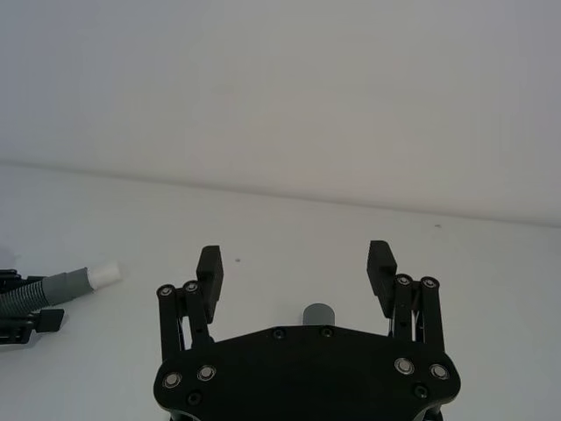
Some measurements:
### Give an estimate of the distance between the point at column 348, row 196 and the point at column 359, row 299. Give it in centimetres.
18

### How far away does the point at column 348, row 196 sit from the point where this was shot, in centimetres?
48

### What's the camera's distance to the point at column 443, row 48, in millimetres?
357

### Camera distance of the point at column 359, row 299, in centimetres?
34

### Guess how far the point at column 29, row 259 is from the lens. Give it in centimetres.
36

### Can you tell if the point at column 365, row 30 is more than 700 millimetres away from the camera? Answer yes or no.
no

